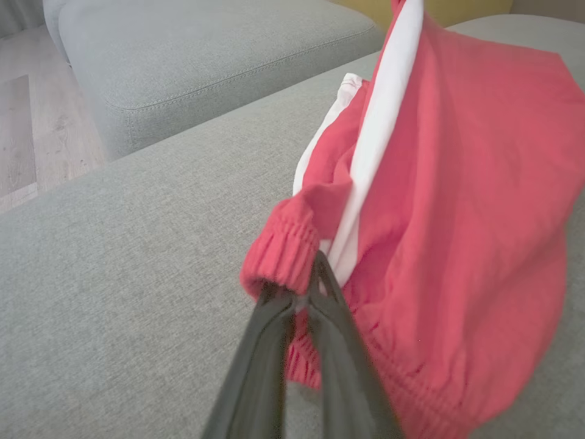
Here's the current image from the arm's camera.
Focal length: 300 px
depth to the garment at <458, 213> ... 138 millimeters.
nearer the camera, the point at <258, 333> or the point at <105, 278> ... The point at <258, 333>.
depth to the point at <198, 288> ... 158 millimeters.
